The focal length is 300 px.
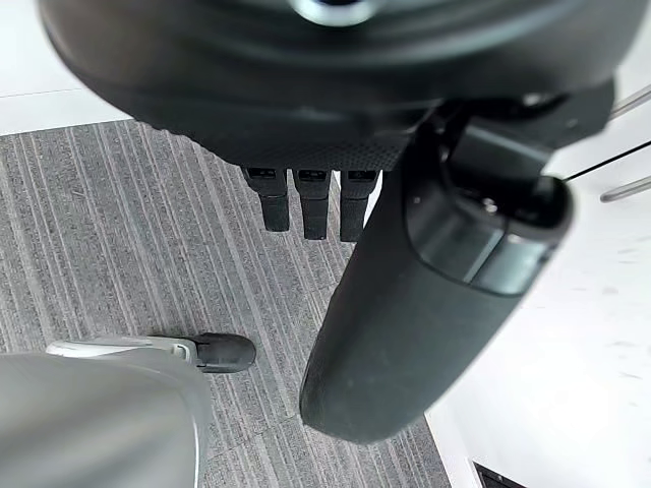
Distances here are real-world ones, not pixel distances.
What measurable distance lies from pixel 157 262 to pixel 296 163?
2.009ft

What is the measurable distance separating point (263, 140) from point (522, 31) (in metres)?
0.050

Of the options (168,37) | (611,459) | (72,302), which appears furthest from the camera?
(72,302)

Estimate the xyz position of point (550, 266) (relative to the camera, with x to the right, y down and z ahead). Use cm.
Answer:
(24.4, 0.9, 35.2)

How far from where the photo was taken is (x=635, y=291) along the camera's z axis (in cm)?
28.6

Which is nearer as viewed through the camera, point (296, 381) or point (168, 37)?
point (168, 37)

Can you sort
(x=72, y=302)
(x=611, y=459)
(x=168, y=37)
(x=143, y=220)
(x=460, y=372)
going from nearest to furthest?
1. (x=168, y=37)
2. (x=460, y=372)
3. (x=611, y=459)
4. (x=72, y=302)
5. (x=143, y=220)

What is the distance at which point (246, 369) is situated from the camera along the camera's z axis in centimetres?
59.8

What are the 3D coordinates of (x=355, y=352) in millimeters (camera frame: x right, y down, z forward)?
(4, 20, 66)

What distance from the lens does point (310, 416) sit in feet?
0.276

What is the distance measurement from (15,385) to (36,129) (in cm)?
63.8

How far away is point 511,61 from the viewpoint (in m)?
0.040

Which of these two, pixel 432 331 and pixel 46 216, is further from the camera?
pixel 46 216

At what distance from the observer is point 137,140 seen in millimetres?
629

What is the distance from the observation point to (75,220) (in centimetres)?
56.2

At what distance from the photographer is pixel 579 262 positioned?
324mm

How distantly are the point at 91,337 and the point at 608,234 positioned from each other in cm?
74.9

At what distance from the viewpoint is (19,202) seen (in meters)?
0.535

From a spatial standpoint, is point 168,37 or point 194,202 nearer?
point 168,37

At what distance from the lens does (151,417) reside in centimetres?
16.9

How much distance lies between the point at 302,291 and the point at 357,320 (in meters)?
0.618

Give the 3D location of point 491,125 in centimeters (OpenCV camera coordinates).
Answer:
(2.3, -2.0, 4.5)

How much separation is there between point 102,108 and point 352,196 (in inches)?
26.15
